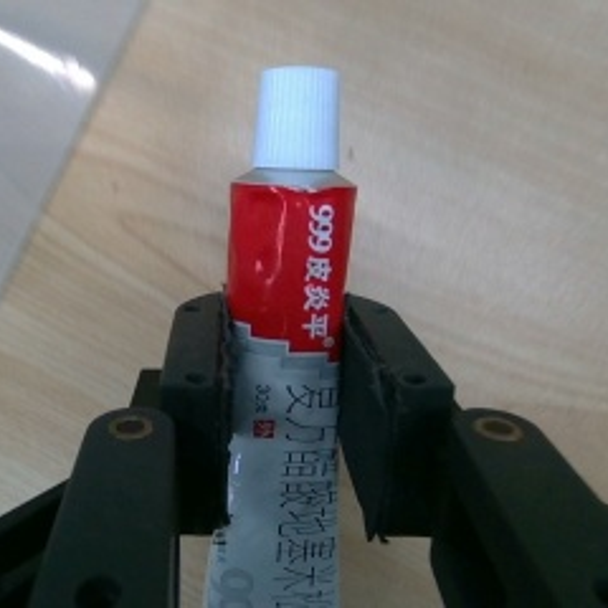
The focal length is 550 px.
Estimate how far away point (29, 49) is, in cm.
14.7
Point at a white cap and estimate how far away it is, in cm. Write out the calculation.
Pixel: (297, 117)
Edge pixels: (295, 67), (295, 168)
Span in the image = 168 - 67 = 101 px
Actual span ≈ 1.6 cm
Distance from the camera = focal length × actual span / span in the image = 550 × 1.6 / 101 = 8.7 cm
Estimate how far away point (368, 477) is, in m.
0.08
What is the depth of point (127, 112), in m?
0.15
